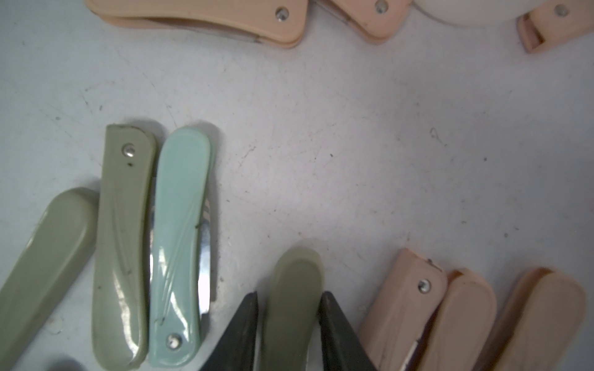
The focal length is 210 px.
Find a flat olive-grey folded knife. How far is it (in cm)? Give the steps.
Pixel: (294, 304)
Opposite edges: (266, 306), (316, 315)
Span in the image = sqrt((316 - 266)**2 + (315 - 306)**2) = 51 px
Real span ~ 2.1 cm
Distance from the camera = focal length * real span / span in the image = 210 * 2.1 / 51 = 8.6 cm
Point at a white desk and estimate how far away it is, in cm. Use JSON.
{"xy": [353, 160], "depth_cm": 9.7}
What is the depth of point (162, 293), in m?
0.087
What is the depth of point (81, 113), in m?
0.098
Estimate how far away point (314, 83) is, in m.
0.098
